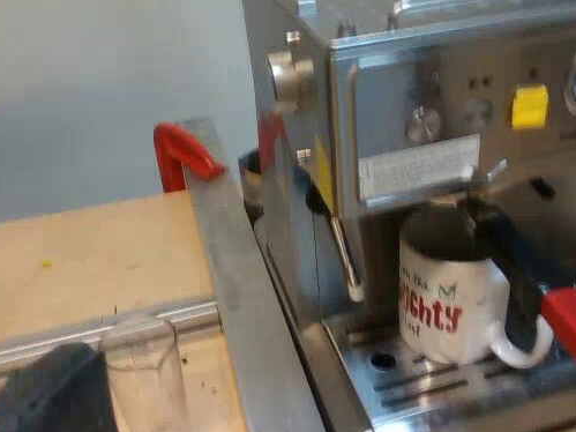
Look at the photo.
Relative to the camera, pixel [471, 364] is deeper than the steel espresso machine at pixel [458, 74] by sixteen centimetres.
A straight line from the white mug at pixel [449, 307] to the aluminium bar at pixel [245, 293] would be nineteen centimetres long.
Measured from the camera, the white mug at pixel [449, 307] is forty-seven centimetres away.
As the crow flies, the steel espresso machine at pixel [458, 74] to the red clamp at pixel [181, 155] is fifty centimetres.
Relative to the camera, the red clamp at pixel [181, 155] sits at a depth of eighty centimetres.
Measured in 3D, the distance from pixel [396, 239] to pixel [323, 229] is six centimetres.
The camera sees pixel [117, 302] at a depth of sixty-eight centimetres.
